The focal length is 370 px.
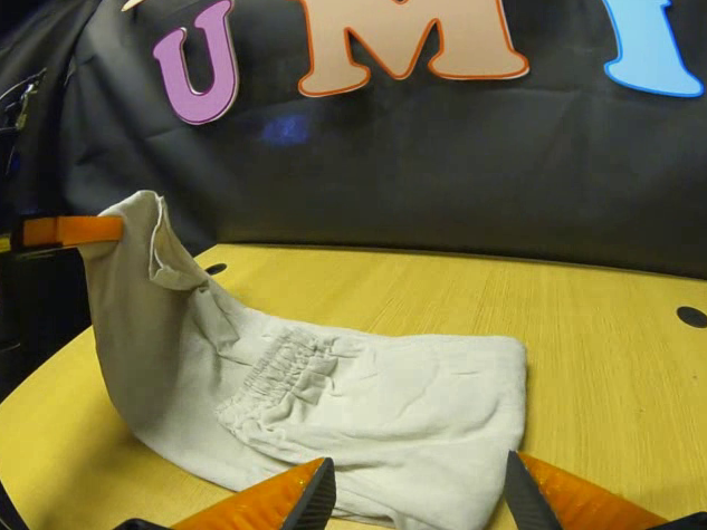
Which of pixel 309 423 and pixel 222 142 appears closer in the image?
pixel 309 423

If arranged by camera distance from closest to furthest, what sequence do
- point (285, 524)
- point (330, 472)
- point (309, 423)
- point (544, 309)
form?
point (285, 524), point (330, 472), point (309, 423), point (544, 309)

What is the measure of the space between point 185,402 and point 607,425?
0.405 m

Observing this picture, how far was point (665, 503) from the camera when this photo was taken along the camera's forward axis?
0.420 ft

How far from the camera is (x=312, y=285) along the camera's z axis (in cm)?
59.3

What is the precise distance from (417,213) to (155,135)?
67.1 cm

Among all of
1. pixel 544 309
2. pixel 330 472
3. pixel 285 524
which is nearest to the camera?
pixel 285 524

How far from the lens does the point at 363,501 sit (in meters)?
0.192

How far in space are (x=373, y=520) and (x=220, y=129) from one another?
0.760 meters

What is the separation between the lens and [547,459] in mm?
213

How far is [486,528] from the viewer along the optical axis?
0.554 ft

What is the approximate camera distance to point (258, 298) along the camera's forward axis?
582mm

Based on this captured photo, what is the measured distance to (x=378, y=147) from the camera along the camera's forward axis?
1.862ft

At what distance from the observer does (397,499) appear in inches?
7.28

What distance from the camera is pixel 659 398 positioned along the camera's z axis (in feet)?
0.746

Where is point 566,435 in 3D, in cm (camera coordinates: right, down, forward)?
(17.7, 16.1, 22.8)

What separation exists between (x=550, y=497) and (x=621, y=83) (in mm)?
566

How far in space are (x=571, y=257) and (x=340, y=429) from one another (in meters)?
0.483

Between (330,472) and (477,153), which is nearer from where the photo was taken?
(330,472)

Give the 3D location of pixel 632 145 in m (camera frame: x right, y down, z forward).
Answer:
(0.385, -0.221, 0.375)

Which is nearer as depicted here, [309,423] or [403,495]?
[403,495]

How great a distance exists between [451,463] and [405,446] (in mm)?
38

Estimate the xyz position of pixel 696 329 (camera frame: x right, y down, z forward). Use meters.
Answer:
(0.438, 0.075, 0.295)
